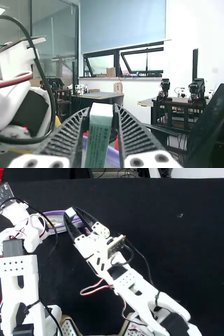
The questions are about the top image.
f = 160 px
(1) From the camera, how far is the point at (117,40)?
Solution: 2.58 metres
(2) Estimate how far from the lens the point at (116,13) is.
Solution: 2.58 metres
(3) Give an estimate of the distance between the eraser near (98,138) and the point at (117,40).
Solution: 2.57 metres
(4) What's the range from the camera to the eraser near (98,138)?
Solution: 0.12 metres
